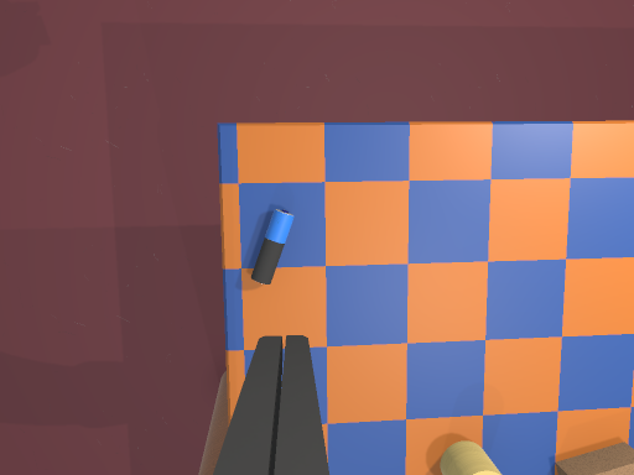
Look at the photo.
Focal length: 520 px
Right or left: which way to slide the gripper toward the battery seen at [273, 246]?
Left.
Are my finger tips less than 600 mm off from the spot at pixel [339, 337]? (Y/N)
Y.
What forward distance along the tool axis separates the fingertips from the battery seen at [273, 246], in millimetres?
185 mm.
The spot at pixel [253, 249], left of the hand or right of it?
Left.
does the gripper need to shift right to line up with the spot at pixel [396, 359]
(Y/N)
Y.
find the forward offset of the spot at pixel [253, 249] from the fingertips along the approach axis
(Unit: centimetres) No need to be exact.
19 cm.
